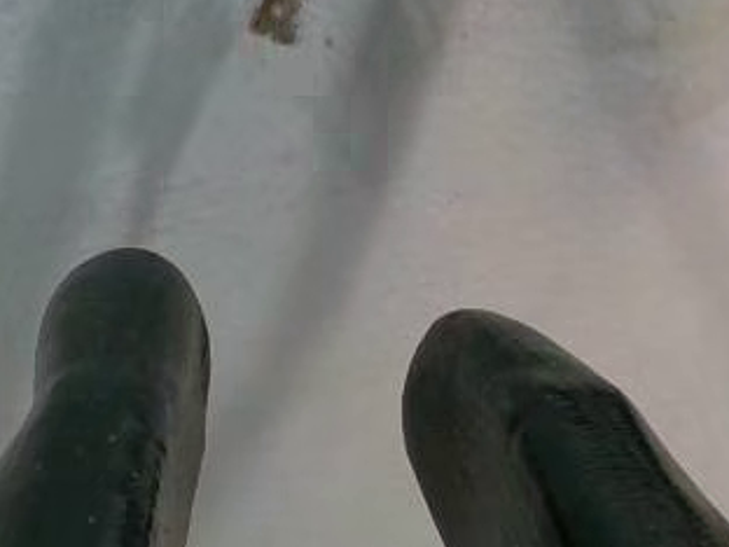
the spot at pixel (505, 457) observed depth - 3.0 in
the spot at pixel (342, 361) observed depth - 12.0 in
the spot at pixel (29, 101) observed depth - 8.2 in
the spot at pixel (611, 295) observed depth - 14.7 in
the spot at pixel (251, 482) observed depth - 11.9 in
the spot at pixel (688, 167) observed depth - 14.5 in
